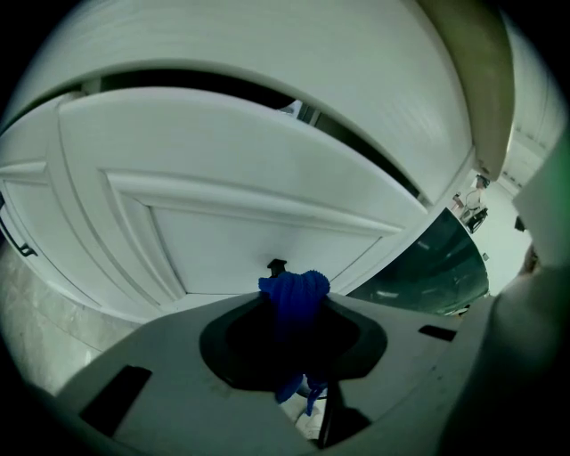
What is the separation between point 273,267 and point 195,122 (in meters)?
0.114

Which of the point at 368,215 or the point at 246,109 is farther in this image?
the point at 368,215

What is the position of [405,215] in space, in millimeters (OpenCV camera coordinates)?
(111, -10, 102)

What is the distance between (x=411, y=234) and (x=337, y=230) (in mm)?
139

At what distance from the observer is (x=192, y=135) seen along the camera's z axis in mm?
34

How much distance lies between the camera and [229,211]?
0.198 ft

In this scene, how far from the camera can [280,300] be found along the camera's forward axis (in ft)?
0.244

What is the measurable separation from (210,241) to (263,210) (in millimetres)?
42

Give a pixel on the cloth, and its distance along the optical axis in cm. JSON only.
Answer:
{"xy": [293, 293], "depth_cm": 7.7}

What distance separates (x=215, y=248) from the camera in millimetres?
81

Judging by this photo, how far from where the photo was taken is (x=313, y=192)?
0.062m

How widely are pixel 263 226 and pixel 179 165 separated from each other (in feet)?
0.168

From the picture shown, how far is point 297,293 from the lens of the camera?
7.7cm

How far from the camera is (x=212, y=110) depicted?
3.0 cm

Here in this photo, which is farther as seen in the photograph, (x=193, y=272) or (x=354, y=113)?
(x=193, y=272)

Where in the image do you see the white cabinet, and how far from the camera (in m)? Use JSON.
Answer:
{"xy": [266, 232], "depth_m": 0.082}

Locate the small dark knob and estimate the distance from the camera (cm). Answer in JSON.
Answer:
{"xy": [278, 264], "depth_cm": 11.9}

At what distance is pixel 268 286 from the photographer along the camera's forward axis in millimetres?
81

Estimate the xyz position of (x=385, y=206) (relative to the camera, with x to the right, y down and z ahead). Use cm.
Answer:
(7.0, -1.5, 8.3)

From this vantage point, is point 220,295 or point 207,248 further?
point 220,295
